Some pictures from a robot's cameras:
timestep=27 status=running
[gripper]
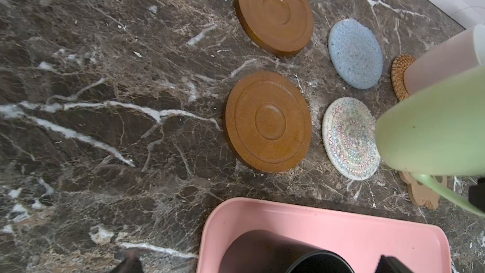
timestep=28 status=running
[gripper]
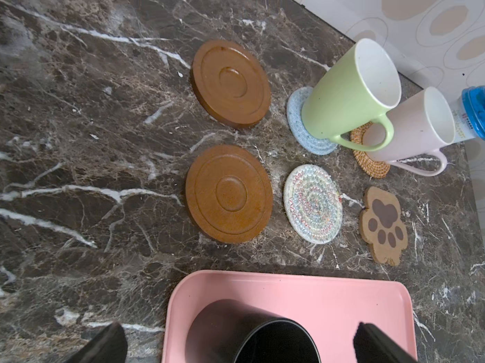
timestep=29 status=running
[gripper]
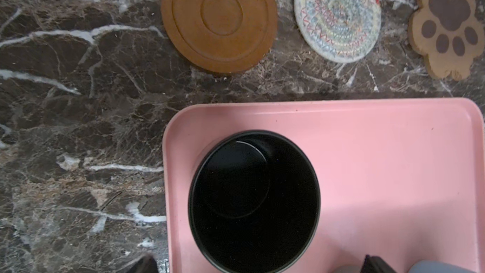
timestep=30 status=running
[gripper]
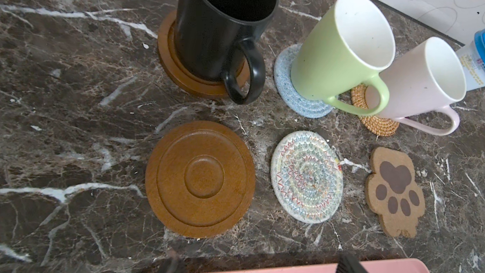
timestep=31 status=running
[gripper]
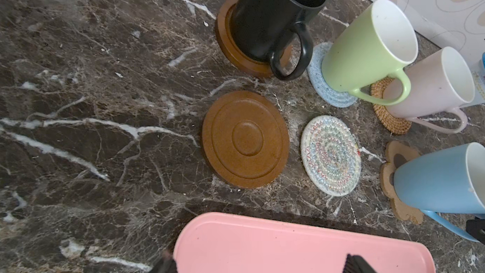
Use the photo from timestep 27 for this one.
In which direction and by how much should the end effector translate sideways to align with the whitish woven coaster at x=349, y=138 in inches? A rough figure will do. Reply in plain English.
Laterally, the whitish woven coaster at x=349, y=138 lies away from the gripper tips by 5 inches right.

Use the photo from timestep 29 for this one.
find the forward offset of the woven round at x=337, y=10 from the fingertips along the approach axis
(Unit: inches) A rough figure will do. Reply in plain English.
Counting only the direction the gripper points, the woven round at x=337, y=10 is ahead of the jaw tips by 9 inches.

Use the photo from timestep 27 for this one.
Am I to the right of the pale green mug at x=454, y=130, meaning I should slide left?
No

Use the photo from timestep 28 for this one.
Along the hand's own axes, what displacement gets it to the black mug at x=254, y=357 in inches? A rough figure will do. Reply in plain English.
The displacement from the fingertips to the black mug at x=254, y=357 in the end-effector frame is 1 inch right, 6 inches down and 3 inches forward.

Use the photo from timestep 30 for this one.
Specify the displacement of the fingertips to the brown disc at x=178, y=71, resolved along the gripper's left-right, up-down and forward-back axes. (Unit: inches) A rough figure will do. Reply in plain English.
The gripper-frame move from the fingertips to the brown disc at x=178, y=71 is 3 inches left, 1 inch up and 8 inches forward.

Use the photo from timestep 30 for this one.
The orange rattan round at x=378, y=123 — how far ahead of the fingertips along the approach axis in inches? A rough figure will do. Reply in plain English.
The along-axis distance from the fingertips to the orange rattan round at x=378, y=123 works out to 11 inches.

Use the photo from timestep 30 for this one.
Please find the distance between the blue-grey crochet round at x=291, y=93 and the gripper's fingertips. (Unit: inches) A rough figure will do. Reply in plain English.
The gap from the gripper tips to the blue-grey crochet round at x=291, y=93 is around 10 inches.

